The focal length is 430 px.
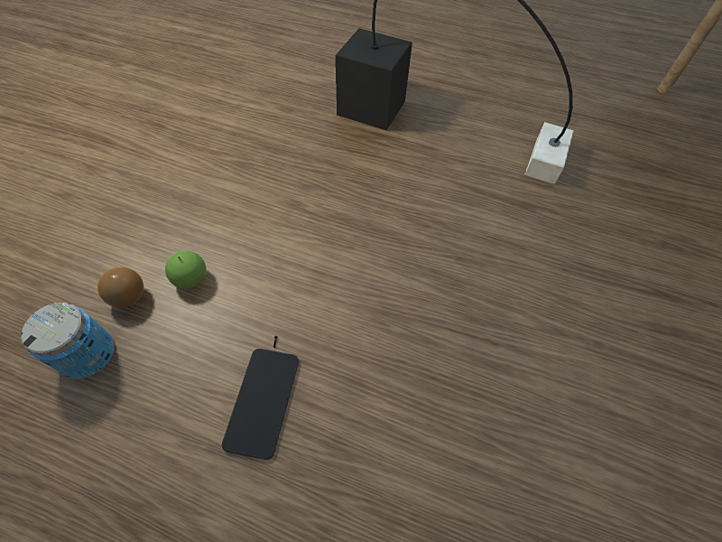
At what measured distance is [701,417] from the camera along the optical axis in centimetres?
64.9

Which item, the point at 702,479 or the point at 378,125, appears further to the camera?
the point at 378,125

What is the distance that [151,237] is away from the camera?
0.809 metres

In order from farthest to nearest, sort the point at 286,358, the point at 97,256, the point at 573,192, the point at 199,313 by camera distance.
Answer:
1. the point at 573,192
2. the point at 97,256
3. the point at 199,313
4. the point at 286,358

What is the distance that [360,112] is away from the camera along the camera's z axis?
0.979 metres

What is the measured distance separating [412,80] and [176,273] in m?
0.762

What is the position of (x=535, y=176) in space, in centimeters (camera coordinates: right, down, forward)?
(36.9, -19.9, 91.1)

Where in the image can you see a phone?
[261, 405]

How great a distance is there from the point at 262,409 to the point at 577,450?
0.459 metres

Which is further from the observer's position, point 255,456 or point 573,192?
point 573,192

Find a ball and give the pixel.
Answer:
[120,286]

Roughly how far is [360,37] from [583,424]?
2.794 feet

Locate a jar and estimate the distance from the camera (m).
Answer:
(68, 341), 0.586 m

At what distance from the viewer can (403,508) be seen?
574 mm

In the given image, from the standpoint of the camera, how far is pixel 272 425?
62.1cm

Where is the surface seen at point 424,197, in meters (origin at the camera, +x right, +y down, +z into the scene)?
(0.130, -0.150, 0.880)

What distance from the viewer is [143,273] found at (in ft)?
2.512

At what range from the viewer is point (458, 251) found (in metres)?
0.807

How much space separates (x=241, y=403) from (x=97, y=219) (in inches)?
18.99

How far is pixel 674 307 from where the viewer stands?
29.61 inches
